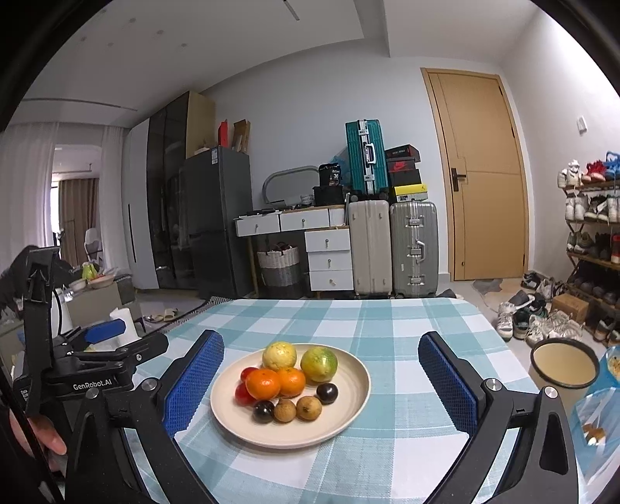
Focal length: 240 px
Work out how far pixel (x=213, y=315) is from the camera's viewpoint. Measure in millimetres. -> 576
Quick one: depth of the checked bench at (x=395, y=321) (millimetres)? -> 464
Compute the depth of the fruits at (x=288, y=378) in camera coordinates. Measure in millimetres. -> 266
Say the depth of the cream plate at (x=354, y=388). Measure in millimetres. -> 273
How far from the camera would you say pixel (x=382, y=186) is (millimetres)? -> 1696
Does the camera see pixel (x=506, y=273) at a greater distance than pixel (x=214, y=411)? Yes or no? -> yes
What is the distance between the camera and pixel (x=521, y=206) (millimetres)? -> 1765
